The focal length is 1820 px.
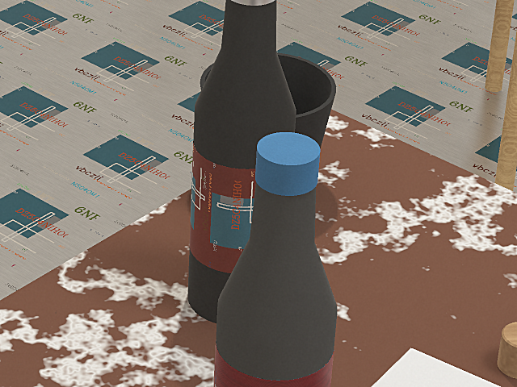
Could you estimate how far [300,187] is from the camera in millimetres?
857

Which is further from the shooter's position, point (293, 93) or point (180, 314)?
point (293, 93)

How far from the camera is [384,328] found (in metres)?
1.130

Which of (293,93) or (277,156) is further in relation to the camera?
(293,93)

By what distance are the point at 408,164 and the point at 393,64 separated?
176.2cm

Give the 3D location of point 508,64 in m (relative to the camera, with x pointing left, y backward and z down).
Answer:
(-0.420, -3.062, -0.218)

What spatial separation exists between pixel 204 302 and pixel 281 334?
0.792ft

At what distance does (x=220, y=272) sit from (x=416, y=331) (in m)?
0.129

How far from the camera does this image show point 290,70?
1.247 m

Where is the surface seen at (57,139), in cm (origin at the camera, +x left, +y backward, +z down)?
(30.7, -278.6, -8.2)

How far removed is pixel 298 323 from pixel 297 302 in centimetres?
1.1

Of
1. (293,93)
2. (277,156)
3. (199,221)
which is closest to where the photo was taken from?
(277,156)

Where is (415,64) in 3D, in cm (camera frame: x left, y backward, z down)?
(-26.2, -304.4, -21.5)

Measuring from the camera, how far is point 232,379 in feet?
2.984

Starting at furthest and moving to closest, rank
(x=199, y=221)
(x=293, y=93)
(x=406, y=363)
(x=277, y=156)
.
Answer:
(x=293, y=93) → (x=199, y=221) → (x=406, y=363) → (x=277, y=156)

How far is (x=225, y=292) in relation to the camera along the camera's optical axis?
2.962 feet

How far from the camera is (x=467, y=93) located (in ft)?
9.744

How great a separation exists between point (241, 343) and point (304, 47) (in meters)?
2.205

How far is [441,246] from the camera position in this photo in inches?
47.60

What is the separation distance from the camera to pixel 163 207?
1231mm

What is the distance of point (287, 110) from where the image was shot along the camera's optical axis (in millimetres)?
1060

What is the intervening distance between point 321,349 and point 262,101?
0.197 metres

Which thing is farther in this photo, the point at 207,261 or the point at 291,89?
the point at 291,89
